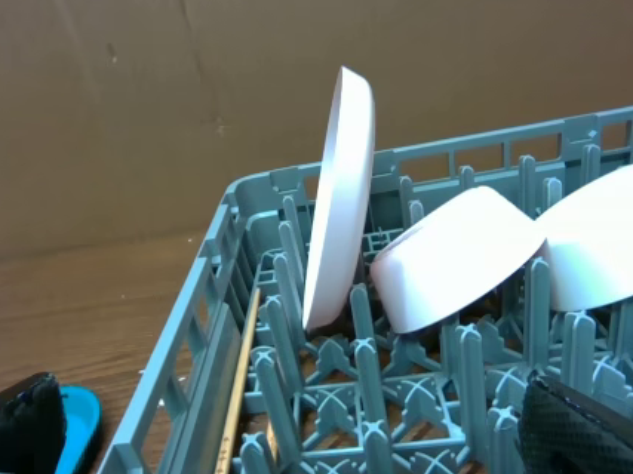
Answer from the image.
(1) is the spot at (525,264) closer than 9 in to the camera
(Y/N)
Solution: N
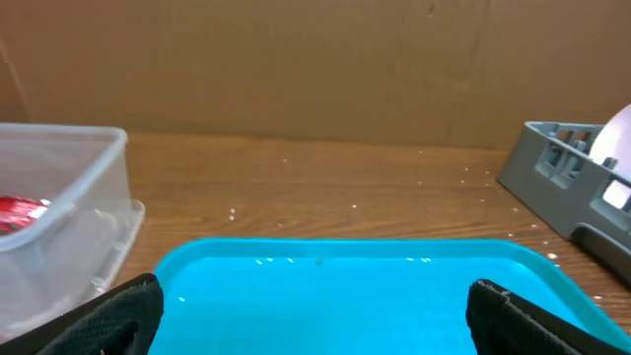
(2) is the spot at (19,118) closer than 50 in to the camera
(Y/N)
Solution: Y
